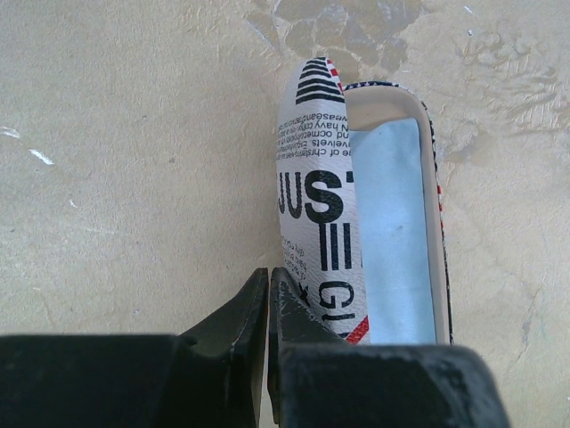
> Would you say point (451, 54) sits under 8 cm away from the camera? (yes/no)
no
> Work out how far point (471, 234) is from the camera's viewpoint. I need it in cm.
20.5
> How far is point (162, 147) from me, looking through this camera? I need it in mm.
159
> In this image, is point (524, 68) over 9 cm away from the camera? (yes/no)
yes
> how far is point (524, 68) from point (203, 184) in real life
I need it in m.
0.204
